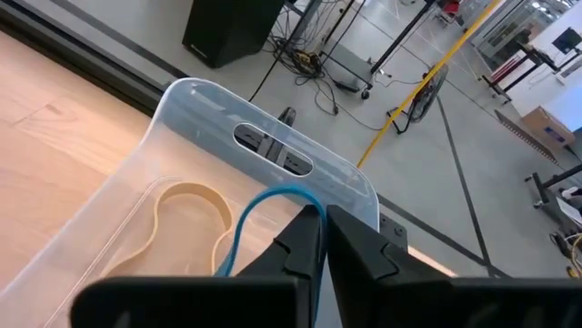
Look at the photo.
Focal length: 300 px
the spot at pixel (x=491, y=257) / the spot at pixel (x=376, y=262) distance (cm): 247.8
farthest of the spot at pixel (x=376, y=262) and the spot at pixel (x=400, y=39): spot at pixel (x=400, y=39)
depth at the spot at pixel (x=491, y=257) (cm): 203.4
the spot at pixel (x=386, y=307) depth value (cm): 5.5
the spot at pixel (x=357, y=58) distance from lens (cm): 270.1
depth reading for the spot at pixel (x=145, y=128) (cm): 22.4
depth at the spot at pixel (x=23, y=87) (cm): 19.4
